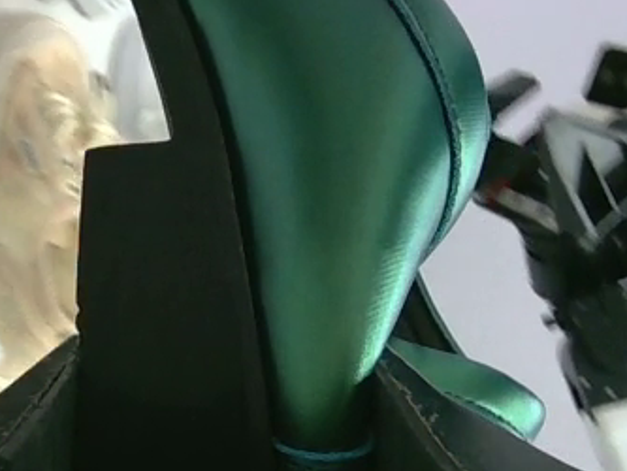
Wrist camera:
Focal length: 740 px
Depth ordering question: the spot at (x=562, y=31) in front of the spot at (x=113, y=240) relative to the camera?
no

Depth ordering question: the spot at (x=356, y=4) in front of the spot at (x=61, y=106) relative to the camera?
yes

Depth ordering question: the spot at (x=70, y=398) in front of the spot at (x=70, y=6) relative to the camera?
yes

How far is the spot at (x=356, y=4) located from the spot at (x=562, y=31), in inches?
30.7 in

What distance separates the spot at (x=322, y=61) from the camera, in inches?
5.3 in

